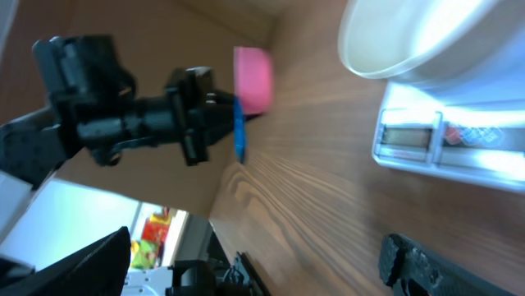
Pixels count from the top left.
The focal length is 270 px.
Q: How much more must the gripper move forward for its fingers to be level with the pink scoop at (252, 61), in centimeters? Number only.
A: 20.8
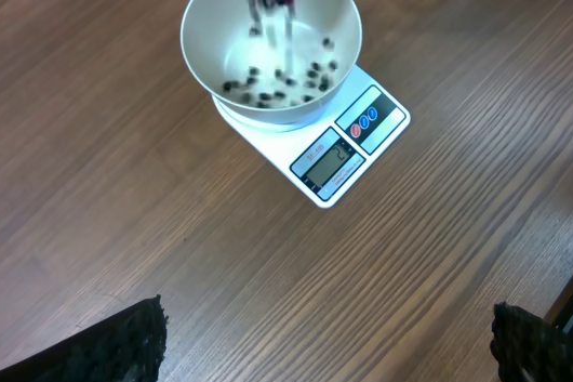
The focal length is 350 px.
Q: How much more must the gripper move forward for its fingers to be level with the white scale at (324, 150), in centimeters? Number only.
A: 29.3
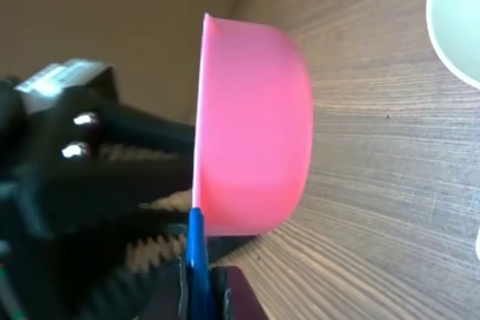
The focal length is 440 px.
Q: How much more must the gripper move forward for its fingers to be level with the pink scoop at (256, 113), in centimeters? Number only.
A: 3.1
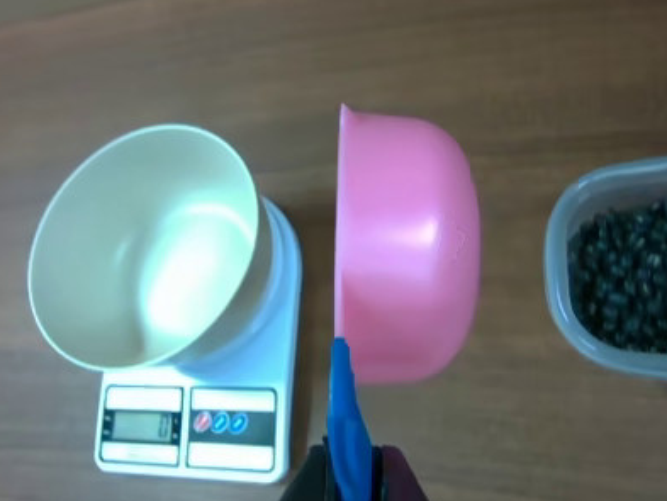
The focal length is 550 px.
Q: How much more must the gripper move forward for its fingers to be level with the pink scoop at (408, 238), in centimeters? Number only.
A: 3.2
